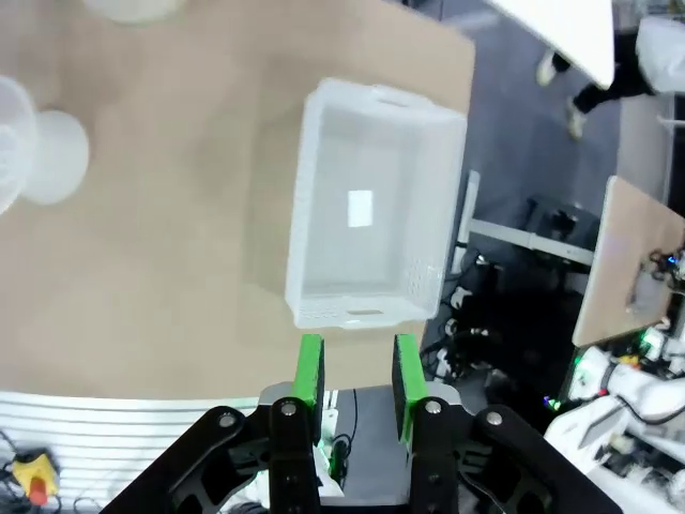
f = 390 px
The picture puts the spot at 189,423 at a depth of 63.0cm.
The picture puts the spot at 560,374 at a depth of 123.3cm.
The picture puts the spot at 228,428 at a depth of 9.4cm.
